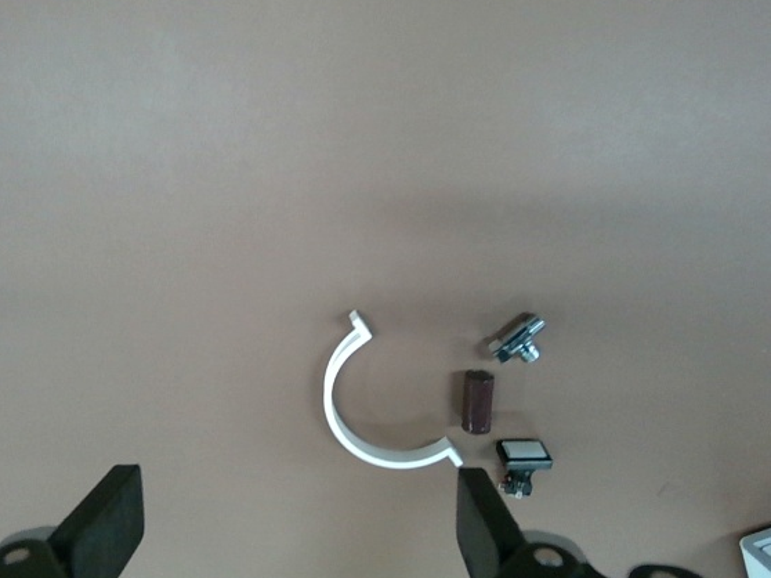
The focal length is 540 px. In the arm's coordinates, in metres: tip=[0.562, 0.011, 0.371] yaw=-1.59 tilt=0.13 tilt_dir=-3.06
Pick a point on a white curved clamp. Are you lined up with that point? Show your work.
White curved clamp: at (379, 455)
Going straight down, the gripper lands at: (317, 276)
Error right in the picture ≈ 0.059 m
Error up in the picture ≈ -0.193 m
Picture right, in the arm's axes = (cos(yaw), sin(yaw)) = (cos(-1.59), sin(-1.59)) = (-0.019, -1.000)
Picture up, in the arm's axes = (-sin(yaw), cos(yaw)) = (1.000, -0.019)
Move = error right · picture right + error up · picture up = 0.059 · (-0.019, -1.000) + (-0.193) · (1.000, -0.019) = (-0.194, -0.055) m
Goal = tip + move = (0.562, 0.011) + (-0.194, -0.055) = (0.368, -0.044) m
Distance to move = √((-0.194)² + (-0.055)²) = 0.202 m
Lined up (within 0.02 m)? 0.202 ≥ 0.02, so no
